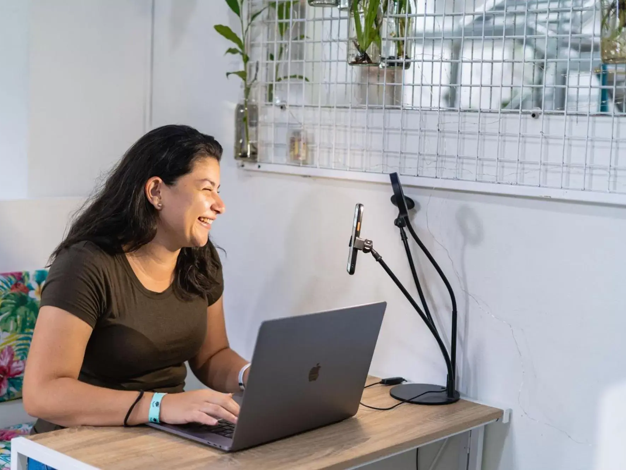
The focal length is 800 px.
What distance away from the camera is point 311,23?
2.31 m

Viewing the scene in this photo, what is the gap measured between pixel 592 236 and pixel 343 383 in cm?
65

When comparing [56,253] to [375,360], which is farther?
[375,360]

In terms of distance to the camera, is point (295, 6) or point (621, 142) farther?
point (295, 6)

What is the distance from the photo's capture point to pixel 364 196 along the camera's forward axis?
217 centimetres

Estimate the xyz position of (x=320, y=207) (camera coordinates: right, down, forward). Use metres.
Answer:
(0.02, -0.08, 2.28)

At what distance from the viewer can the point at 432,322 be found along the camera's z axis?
1.97 metres

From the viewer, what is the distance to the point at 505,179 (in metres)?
1.91

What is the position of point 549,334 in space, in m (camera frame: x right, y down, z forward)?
(0.55, 0.23, 1.85)

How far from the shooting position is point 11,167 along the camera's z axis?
2.56 m

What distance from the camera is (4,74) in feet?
8.39

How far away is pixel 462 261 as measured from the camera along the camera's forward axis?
78.2 inches

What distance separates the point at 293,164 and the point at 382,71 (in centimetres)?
39

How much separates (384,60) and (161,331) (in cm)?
90

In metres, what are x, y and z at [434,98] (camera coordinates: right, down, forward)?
(0.31, -0.35, 2.03)

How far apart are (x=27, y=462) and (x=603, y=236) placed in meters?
1.29

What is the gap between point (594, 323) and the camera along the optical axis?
5.84 feet

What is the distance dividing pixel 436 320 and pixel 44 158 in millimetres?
1371

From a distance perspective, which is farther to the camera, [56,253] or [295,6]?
[295,6]

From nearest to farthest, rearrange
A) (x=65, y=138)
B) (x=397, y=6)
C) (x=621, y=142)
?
(x=621, y=142) → (x=397, y=6) → (x=65, y=138)

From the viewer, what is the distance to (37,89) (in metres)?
2.51

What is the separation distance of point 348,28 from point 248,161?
0.55m

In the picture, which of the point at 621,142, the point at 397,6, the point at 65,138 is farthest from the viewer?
the point at 65,138
